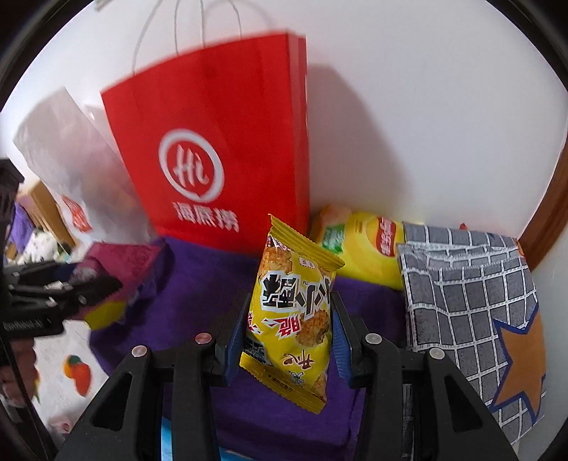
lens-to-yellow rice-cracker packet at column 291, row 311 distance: 9 centimetres
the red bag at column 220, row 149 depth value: 17 centimetres
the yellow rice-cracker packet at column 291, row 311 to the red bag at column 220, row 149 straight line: 15 centimetres
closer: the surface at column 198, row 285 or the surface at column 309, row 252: the surface at column 309, row 252
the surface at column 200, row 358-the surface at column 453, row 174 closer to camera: the surface at column 200, row 358
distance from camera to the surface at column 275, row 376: 9 centimetres
